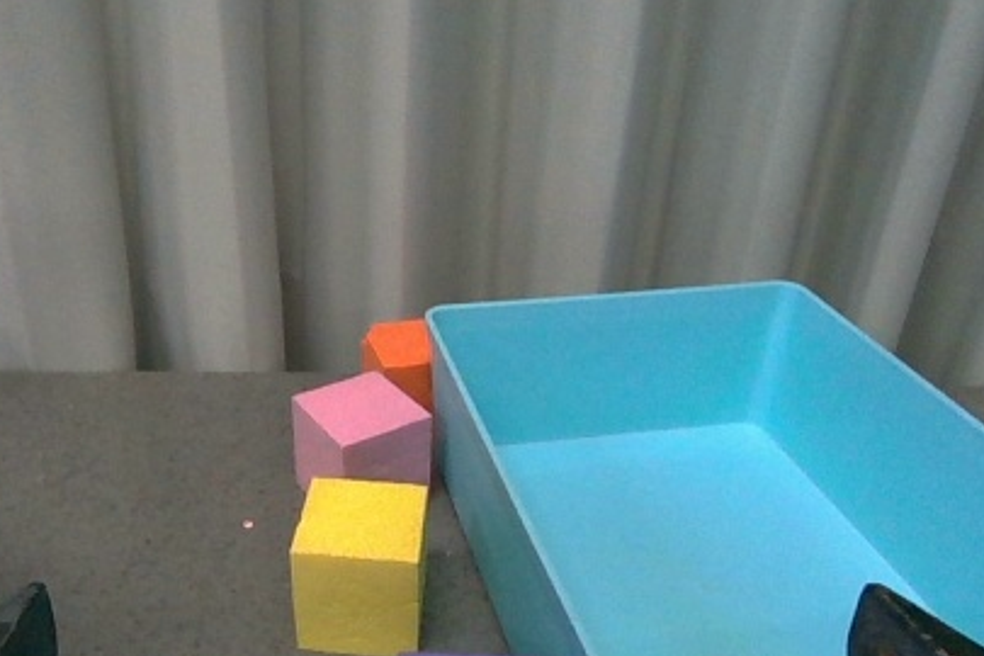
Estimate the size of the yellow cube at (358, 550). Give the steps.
Actual size ≈ 7.9 cm
Opposite edges: (351, 652), (363, 482)
Apparent size = √((363 − 351)² + (652 − 482)²) = 170 px
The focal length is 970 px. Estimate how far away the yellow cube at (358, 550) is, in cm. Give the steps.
Distance from the camera = focal length × actual size ÷ apparent size = 970 × 7.9 ÷ 170 = 45.1 cm
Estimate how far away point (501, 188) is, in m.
0.696
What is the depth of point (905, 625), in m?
0.091
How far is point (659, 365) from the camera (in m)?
0.602
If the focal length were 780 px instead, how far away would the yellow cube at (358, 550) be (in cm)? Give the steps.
Distance from the camera = focal length × actual size ÷ apparent size = 780 × 7.9 ÷ 170 = 36.2 cm
